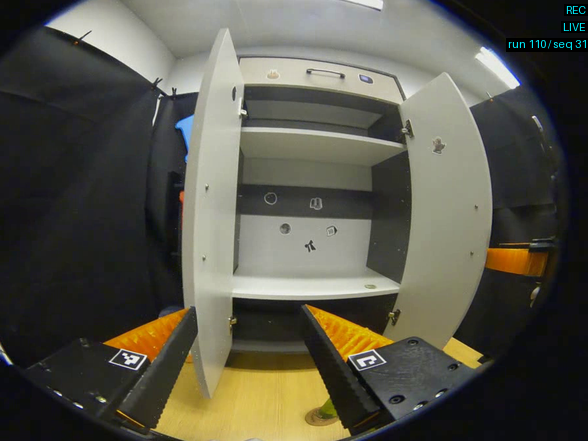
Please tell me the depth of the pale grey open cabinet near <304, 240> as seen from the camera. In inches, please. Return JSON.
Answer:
{"value_in": 28.9}
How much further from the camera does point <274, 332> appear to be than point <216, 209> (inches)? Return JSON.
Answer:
{"value_in": 11.3}
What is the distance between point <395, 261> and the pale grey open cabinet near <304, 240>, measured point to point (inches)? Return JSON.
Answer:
{"value_in": 12.5}
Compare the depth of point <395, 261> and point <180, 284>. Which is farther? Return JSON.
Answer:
{"value": "point <180, 284>"}
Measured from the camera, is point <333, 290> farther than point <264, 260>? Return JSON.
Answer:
{"value": false}
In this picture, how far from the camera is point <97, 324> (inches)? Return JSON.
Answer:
{"value_in": 18.7}
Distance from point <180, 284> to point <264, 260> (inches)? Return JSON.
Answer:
{"value_in": 22.5}
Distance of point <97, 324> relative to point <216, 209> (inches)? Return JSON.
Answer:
{"value_in": 34.5}
